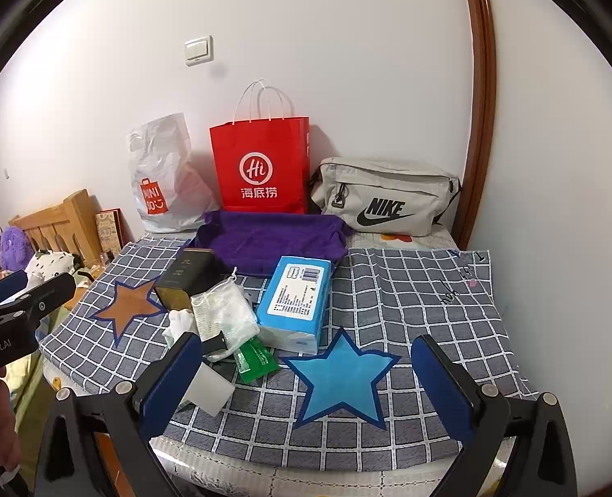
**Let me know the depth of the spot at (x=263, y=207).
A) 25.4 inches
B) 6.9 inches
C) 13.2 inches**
A

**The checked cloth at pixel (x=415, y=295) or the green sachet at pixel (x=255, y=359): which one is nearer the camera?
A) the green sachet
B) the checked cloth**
A

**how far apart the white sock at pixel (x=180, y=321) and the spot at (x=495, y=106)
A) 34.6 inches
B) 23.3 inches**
A

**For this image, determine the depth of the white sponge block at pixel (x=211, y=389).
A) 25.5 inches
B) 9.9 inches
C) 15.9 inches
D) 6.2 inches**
B

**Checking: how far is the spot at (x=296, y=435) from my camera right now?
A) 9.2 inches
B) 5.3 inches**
A

